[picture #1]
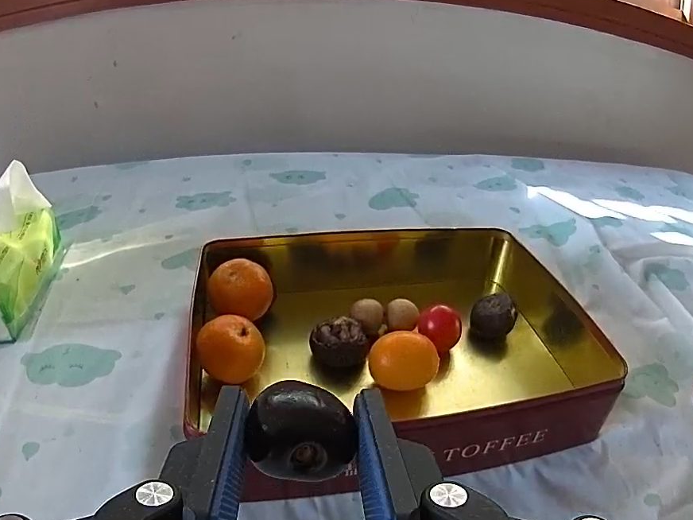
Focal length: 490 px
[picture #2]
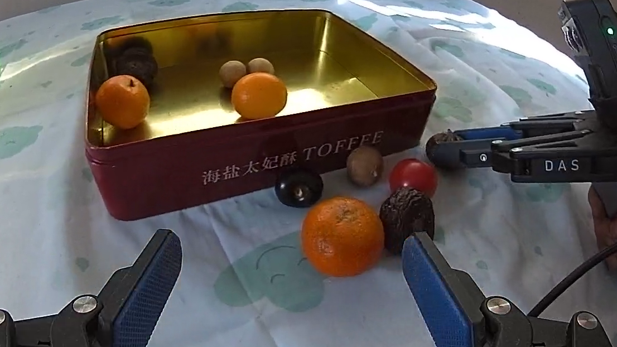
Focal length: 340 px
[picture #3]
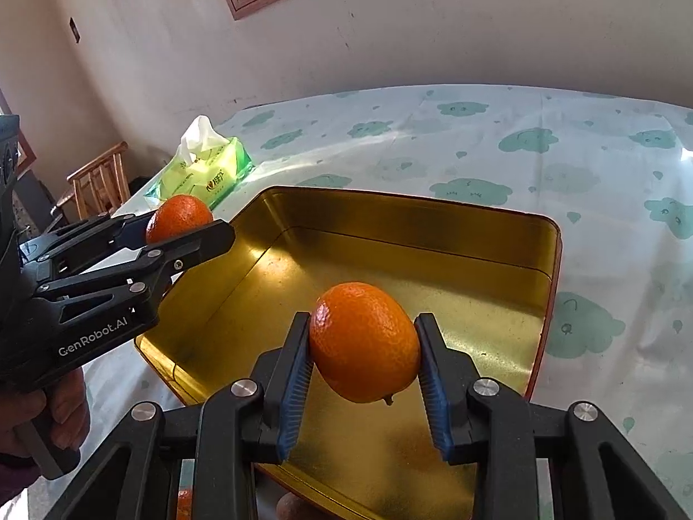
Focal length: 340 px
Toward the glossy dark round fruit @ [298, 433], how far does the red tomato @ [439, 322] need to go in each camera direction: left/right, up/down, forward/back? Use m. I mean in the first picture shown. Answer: left 0.090, down 0.006 and back 0.193
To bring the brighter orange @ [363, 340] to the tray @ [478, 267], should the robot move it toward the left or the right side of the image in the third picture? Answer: right
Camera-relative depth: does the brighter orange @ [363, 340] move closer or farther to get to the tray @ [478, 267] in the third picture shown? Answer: farther
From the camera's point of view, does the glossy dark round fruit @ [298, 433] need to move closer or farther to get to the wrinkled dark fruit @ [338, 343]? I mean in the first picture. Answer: farther
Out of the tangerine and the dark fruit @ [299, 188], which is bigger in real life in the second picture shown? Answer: tangerine
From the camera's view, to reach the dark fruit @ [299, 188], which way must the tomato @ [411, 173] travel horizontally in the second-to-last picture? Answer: left
